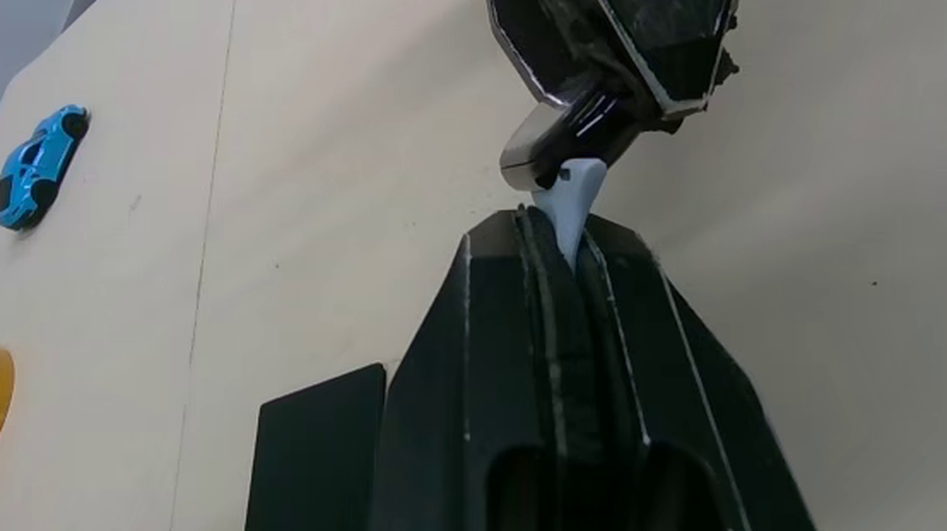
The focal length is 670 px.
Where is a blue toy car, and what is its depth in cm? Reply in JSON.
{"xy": [31, 176], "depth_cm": 45.9}
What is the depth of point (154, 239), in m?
0.338
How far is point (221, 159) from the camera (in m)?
0.336
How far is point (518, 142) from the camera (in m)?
0.092
